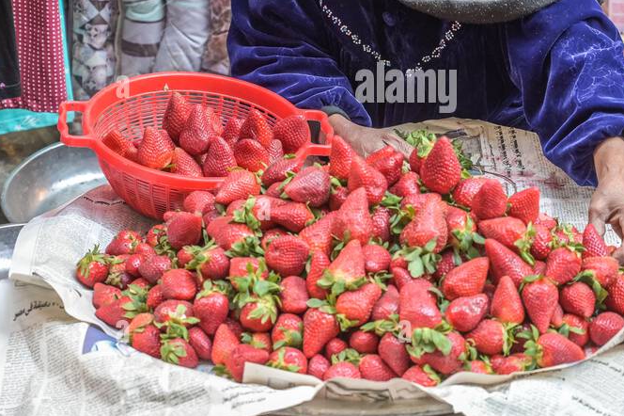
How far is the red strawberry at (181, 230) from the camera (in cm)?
207.0
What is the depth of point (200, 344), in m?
1.89
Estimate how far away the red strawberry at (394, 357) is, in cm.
182.4
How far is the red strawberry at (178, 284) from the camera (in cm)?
194.5
